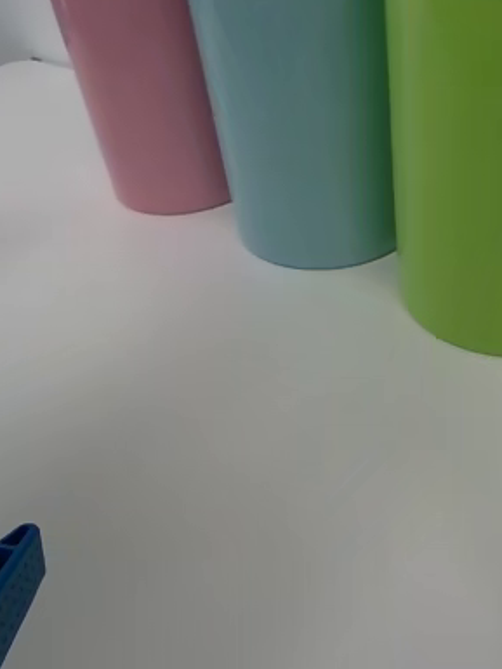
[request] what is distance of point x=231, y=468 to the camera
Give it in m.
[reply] 0.373 meters
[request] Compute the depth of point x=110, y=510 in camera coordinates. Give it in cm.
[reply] 36.4 centimeters
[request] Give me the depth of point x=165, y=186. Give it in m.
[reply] 0.583 meters
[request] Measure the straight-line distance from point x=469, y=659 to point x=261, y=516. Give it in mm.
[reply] 118 millimeters
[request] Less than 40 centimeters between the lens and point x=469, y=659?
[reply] yes
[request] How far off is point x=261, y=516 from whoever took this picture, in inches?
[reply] 13.6 inches
